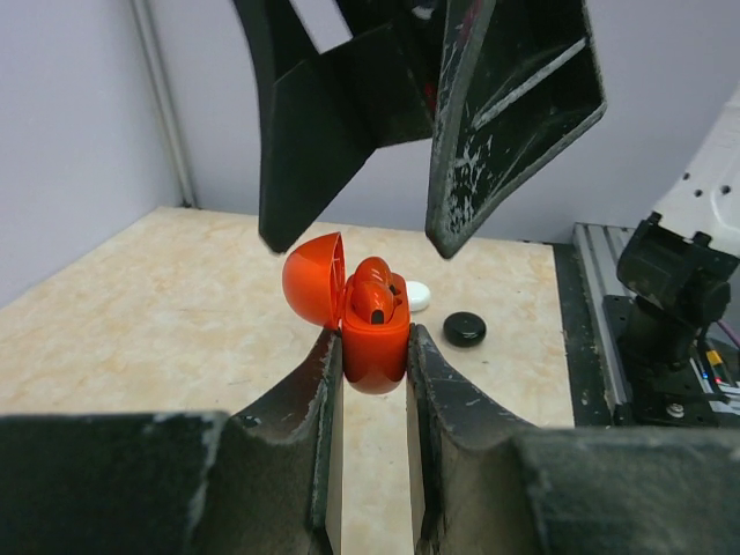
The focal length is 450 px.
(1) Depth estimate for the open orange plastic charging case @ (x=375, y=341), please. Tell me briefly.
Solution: Around 4.9 inches.
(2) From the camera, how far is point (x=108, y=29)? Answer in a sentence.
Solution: It's about 27.1 inches away.
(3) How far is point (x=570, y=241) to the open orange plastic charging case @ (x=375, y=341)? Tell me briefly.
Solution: ~28.3 inches
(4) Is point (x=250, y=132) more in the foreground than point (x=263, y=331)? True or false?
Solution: False.
